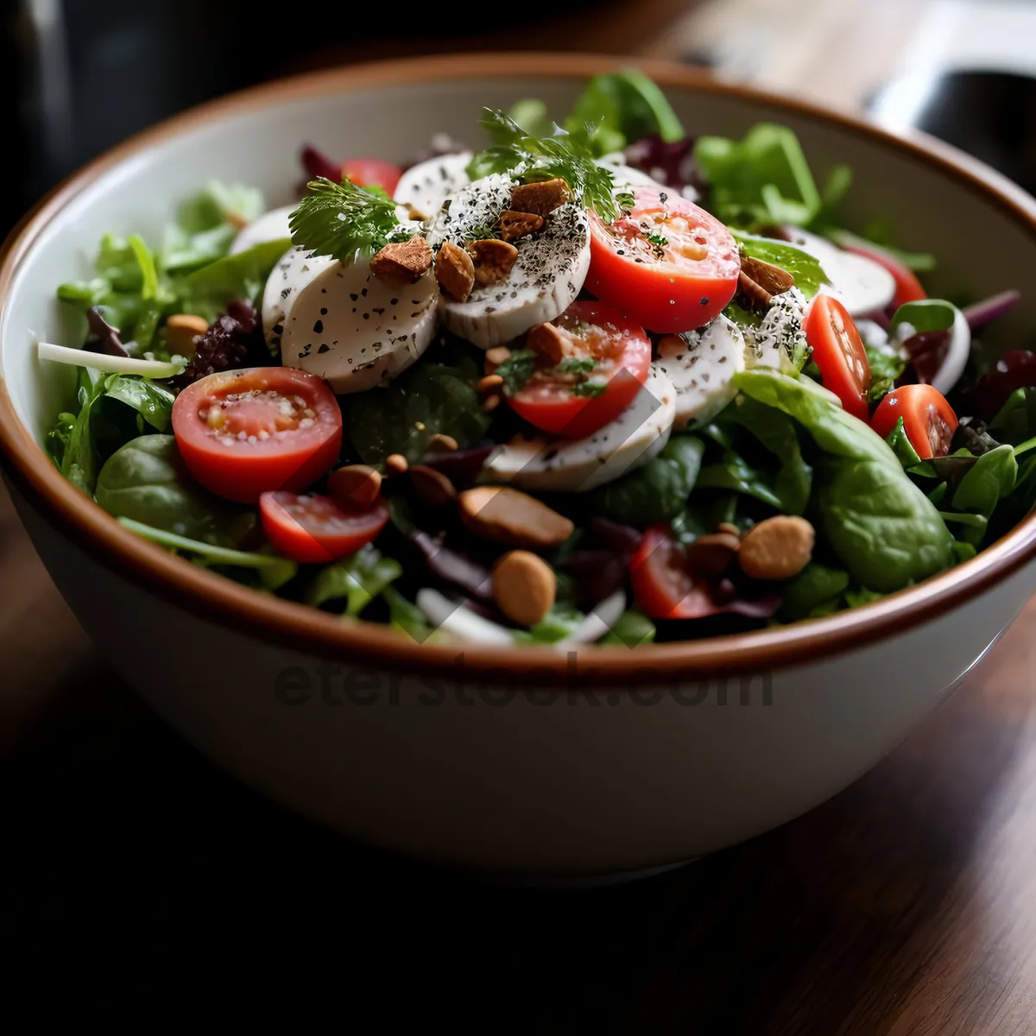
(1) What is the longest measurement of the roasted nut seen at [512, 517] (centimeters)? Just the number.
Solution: 2.1
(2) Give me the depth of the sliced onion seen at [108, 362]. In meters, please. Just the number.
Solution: 0.371
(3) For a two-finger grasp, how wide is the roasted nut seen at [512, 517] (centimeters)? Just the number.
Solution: 1.0
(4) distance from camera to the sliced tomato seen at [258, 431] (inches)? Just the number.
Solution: 13.4
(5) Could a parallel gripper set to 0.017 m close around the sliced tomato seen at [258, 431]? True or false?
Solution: False.
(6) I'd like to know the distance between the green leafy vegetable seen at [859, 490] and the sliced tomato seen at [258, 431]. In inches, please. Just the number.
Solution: 4.6
